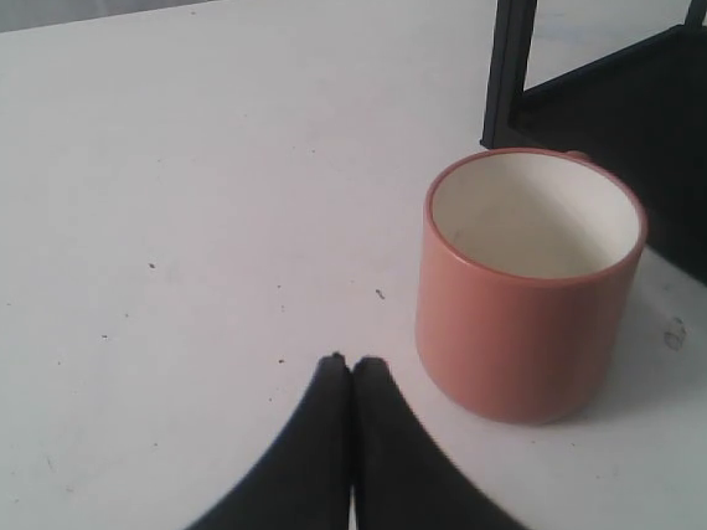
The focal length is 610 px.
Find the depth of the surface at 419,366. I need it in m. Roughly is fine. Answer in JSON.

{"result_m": 0.29}

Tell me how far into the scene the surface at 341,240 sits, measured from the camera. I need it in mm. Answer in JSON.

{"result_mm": 361}

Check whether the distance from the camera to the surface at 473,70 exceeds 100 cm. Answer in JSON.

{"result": false}

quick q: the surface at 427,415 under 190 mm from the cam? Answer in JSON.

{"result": false}

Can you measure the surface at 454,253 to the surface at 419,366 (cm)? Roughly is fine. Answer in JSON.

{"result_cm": 9}

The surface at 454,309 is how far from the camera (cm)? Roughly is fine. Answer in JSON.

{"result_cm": 24}

